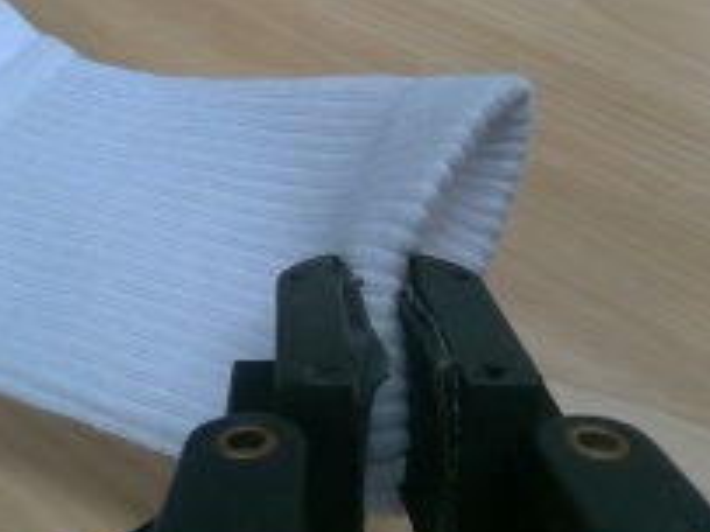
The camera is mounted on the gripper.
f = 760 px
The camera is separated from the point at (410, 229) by 0.108 metres.
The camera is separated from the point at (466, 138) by 0.116 metres.
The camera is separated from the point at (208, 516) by 0.059 metres.
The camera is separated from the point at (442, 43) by 0.203 metres.
